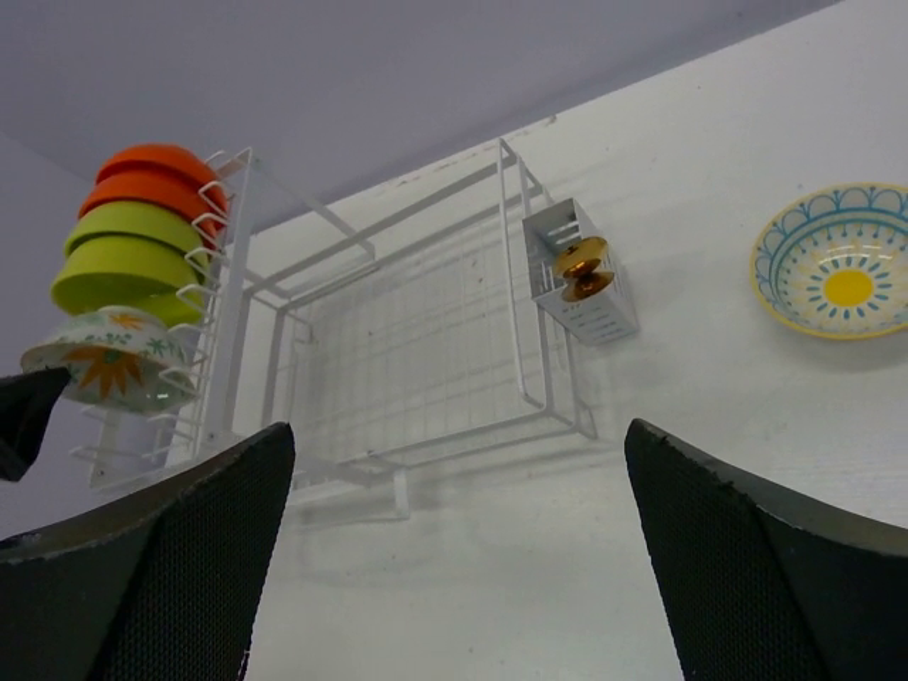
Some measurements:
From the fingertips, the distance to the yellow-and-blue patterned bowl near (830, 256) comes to 396 mm.
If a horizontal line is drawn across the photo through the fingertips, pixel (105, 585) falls below it.
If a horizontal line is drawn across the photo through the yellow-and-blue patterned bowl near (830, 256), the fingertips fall below it.
